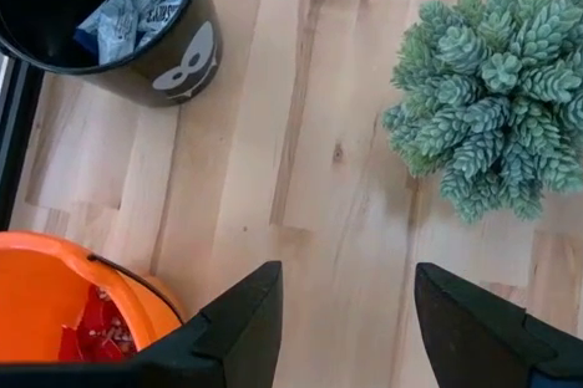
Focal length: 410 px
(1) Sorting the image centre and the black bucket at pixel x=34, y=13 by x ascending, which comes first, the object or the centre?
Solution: The object
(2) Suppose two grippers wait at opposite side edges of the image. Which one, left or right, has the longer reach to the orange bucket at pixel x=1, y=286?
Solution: Right
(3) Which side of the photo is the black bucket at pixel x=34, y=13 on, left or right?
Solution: Left
